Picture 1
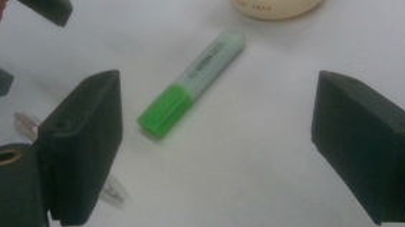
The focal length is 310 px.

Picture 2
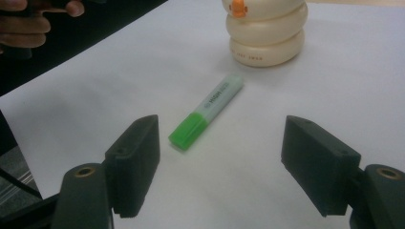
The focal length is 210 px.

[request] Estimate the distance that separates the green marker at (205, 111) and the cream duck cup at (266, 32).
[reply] I'd say 116 millimeters.
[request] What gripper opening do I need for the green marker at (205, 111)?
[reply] 23 millimeters or so.
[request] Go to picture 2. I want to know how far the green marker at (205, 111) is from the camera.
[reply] Estimated at 230 millimeters.
